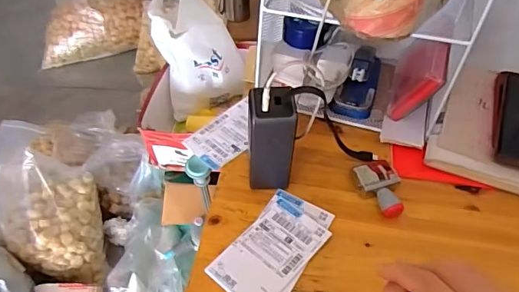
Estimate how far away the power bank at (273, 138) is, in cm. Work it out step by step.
Opposite edges: (272, 87), (272, 189)
Physical size ≈ 11.7 cm
Size in the image = 189 - 87 = 102 px
Focal length ≈ 430 px
Distance = focal length × physical size / size in the image = 430 × 11.7 / 102 = 49.3 cm
